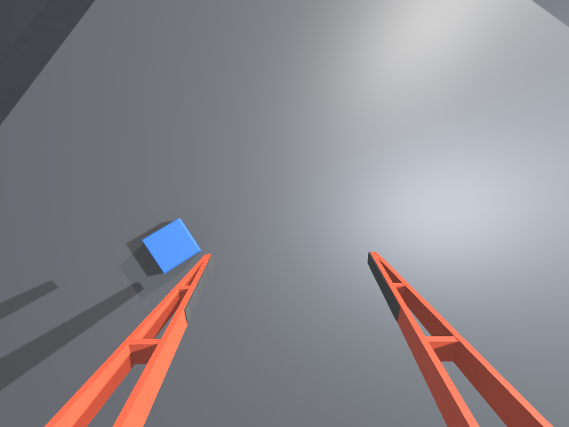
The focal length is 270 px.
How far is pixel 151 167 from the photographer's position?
258 mm

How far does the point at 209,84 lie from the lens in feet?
0.918

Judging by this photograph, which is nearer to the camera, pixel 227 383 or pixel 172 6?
pixel 227 383

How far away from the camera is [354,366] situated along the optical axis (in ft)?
0.906

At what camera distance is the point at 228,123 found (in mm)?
279

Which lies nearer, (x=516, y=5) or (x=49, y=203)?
(x=49, y=203)

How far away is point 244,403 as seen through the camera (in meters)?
0.250

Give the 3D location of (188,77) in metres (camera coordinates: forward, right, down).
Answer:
(0.276, -0.097, -0.136)

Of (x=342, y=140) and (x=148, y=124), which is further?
(x=342, y=140)

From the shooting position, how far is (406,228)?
12.16 inches

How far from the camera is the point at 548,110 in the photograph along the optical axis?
38.1 centimetres

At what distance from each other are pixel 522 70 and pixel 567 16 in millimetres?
145

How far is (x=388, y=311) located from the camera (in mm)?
292

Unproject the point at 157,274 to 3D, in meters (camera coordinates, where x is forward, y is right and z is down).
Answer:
(0.247, -0.114, 0.055)

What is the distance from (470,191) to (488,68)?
17.6 centimetres

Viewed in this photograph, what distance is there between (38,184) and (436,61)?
1.478ft

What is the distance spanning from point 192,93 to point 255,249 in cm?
16.7
